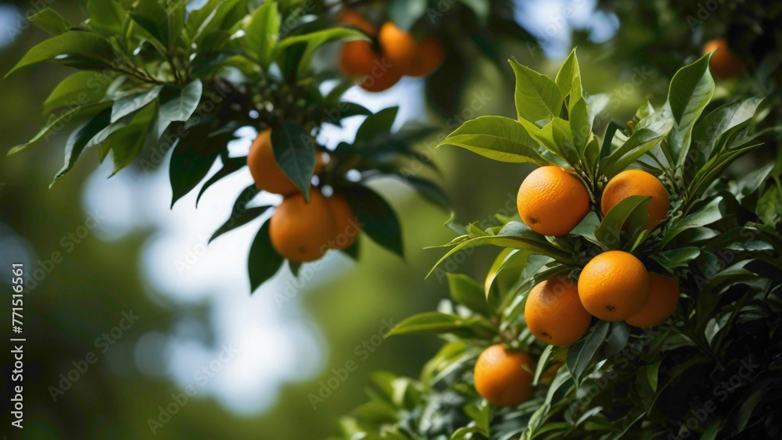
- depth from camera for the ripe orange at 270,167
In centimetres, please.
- Estimated at 92.8 centimetres.
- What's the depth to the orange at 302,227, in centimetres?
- Looks like 94.1 centimetres.
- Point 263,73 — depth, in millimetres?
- I'd say 983 millimetres.
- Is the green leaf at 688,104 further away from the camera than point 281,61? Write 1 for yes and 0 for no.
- 0
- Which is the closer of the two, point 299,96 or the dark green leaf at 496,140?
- The dark green leaf at 496,140, I think.
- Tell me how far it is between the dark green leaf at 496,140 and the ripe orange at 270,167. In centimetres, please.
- My estimate is 28.0 centimetres.
